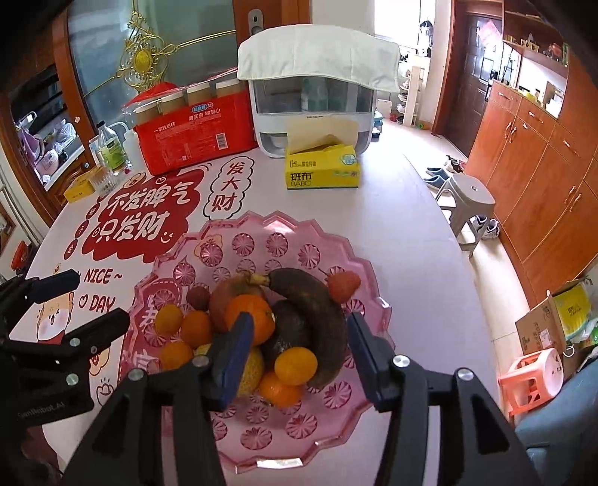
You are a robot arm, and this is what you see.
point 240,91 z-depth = 402 millimetres
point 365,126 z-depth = 393 millimetres
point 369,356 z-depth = 83 millimetres
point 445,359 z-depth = 221 millimetres
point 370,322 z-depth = 203 millimetres
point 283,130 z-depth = 400 millimetres
